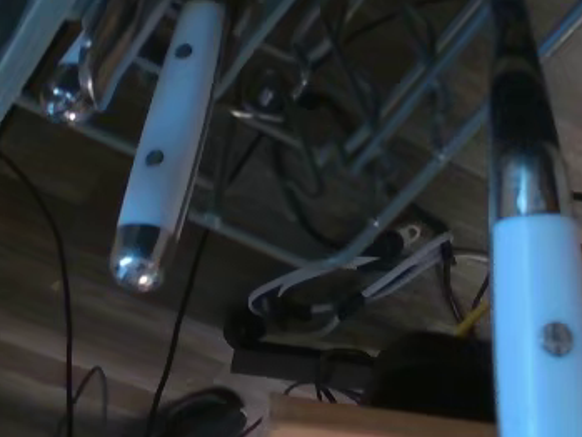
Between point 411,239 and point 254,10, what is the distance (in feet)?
3.841

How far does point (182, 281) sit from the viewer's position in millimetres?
1536

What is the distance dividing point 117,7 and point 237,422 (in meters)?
1.571

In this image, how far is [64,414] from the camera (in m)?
1.786

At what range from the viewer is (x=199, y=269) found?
1510 millimetres

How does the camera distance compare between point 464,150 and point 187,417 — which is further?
point 187,417

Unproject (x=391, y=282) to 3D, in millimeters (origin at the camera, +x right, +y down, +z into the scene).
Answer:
(150, 97, 1501)

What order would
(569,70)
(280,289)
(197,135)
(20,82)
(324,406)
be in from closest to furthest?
1. (20,82)
2. (197,135)
3. (324,406)
4. (569,70)
5. (280,289)

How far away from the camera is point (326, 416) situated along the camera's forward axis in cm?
38.0

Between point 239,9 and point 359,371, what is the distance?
1.266m

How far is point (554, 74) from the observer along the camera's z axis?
4.059 ft

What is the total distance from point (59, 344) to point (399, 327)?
551 mm

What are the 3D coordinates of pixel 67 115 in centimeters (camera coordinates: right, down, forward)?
(-5.4, -2.5, 24.6)

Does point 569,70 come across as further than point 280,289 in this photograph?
No

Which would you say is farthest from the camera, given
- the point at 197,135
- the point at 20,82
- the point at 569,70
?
the point at 569,70

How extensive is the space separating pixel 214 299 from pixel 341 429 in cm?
118.9

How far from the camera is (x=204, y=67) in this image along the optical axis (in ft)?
0.874

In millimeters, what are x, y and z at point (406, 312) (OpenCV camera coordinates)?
(180, 148, 1567)

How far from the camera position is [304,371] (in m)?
1.529

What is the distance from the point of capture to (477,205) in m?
1.401

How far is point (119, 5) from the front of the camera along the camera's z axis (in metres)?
0.244

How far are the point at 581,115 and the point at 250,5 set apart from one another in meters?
1.082

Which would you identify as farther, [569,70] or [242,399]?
[242,399]
